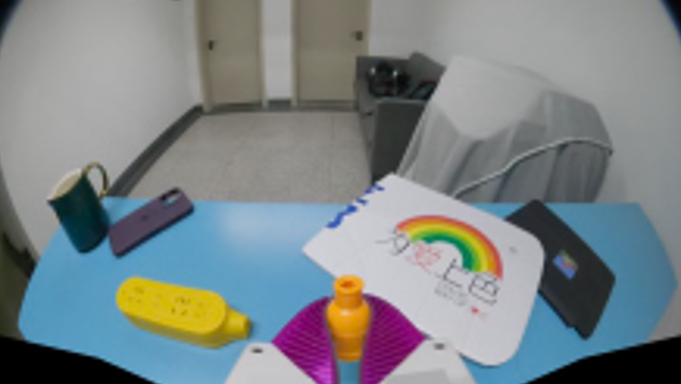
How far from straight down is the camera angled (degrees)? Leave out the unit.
53
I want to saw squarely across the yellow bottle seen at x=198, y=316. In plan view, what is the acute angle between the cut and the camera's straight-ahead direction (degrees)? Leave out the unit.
2
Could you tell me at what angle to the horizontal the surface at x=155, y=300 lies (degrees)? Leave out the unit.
2
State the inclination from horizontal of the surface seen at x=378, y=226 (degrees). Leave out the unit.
2
